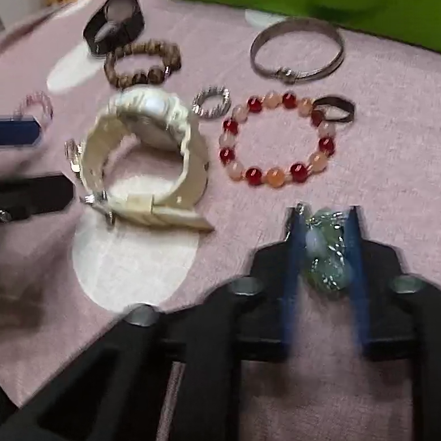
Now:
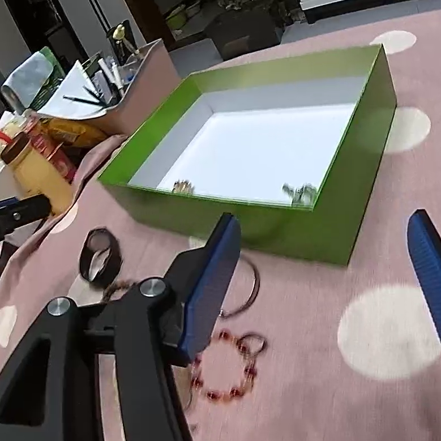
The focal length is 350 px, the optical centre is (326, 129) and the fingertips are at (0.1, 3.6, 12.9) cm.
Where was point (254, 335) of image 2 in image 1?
[337, 102]
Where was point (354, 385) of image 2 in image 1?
out of view
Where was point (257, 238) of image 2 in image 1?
[343, 12]
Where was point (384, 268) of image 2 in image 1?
out of view
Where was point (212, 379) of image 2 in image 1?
[256, 154]
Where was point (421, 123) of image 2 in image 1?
out of view
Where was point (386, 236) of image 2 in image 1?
out of view
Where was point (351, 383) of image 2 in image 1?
out of view
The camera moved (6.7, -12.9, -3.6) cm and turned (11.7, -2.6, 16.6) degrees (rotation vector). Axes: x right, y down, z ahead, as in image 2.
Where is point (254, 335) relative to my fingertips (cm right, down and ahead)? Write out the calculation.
Match in image 1: (337, 102)
Lens distortion: too large to triangulate
Depth by eye ≈ 21.9 cm
Right of the camera ≈ -5.3 cm
Down from the camera ≈ 15.1 cm
Offset = (right, down, depth) - fingertips = (-5.3, 15.1, 21.9) - (0.1, 3.6, 12.9) = (-5.4, 11.5, 9.0) cm
Between the fingers? no
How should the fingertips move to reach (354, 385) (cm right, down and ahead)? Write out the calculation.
Match in image 1: out of view, so can't triangulate
Depth by eye ≈ 17.2 cm
Right of the camera ≈ 1.7 cm
Down from the camera ≈ 15.8 cm
Offset = (right, down, depth) - fingertips = (1.7, 15.8, 17.2) - (0.1, 3.6, 12.9) = (1.6, 12.2, 4.3) cm
Between the fingers? no
